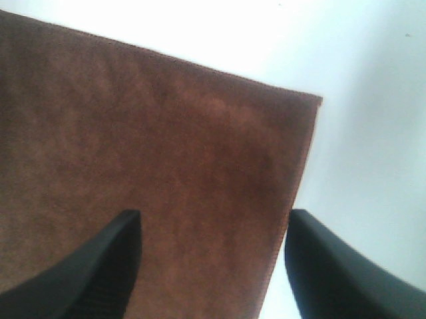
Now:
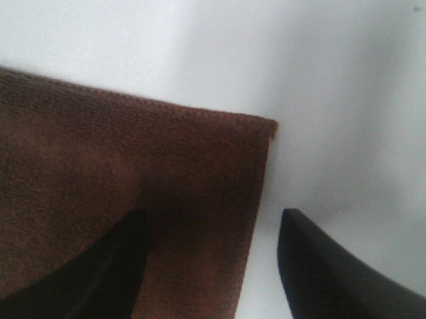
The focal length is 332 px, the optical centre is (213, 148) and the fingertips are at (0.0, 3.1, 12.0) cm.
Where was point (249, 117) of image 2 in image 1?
[302, 93]
